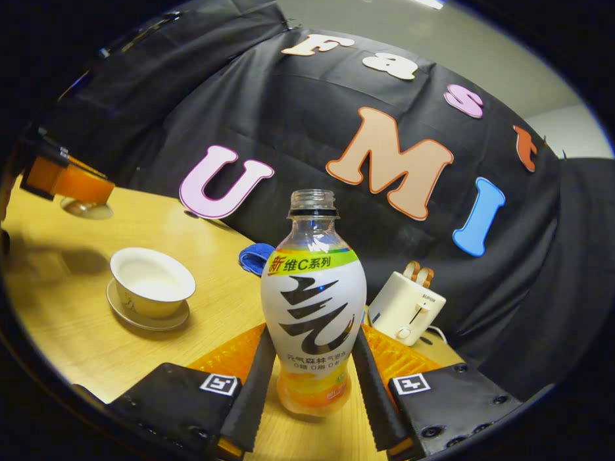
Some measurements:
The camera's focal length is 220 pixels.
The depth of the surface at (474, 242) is 22.8 inches.
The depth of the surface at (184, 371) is 2.4 inches.
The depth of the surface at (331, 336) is 3.7 inches.
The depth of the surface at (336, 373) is 4.2 inches.
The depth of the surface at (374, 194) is 25.0 inches.
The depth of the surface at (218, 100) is 23.9 inches.
